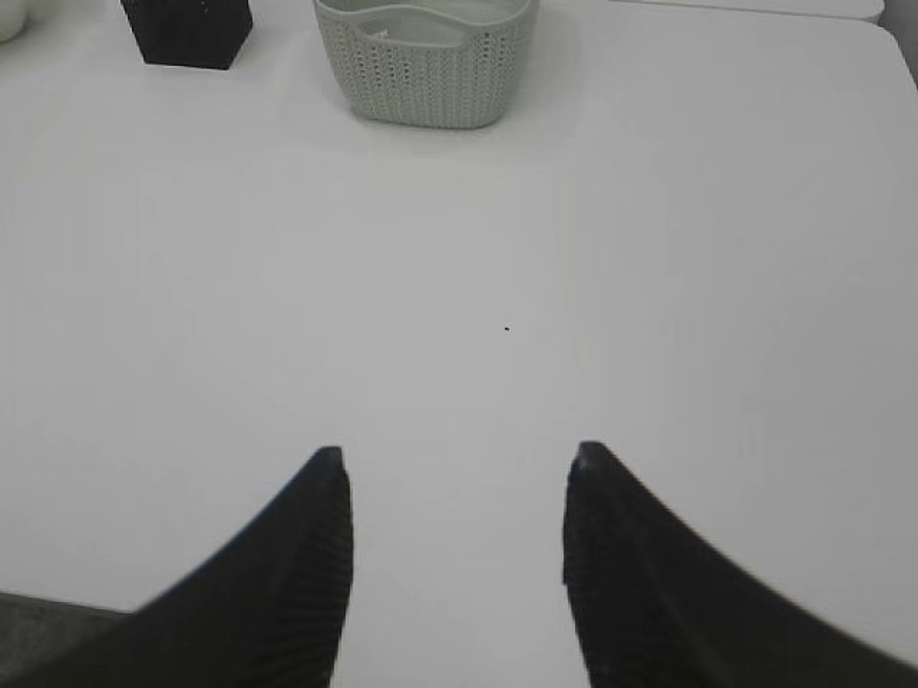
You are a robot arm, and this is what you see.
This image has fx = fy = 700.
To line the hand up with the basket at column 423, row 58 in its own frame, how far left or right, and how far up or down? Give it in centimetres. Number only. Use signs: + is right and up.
-1.3, 3.6

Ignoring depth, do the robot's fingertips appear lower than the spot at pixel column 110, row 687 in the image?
no

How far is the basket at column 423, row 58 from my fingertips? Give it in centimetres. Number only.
39.9

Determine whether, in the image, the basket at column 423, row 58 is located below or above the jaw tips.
above

